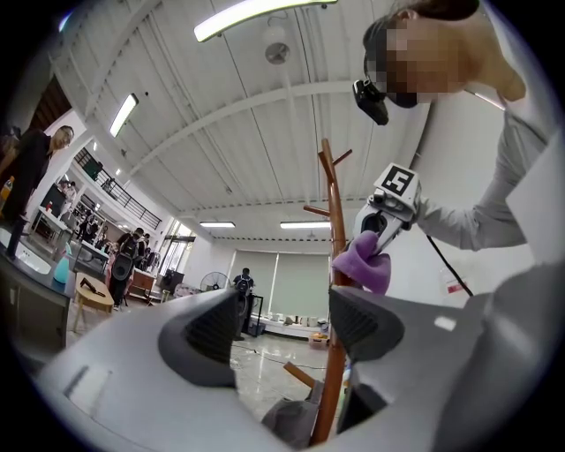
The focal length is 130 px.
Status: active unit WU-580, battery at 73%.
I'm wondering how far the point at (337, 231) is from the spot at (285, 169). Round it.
around 6 feet
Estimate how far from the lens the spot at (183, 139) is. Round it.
around 5 feet
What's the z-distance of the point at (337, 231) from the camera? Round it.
around 1 foot
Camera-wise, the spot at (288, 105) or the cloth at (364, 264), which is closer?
the cloth at (364, 264)
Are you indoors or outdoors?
Indoors
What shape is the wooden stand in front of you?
It is a tall, thin upright post with short pegs branching out near the top.
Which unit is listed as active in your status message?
Unit WU-580
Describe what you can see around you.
You are in a large, bright hall with a high white ceiling and long lights. A person close by on the right wears a headset and holds a gripper device with a purple cloth-like item beside a wooden stand. Other people are standing further back, mostly on the left, near counters and equipment.
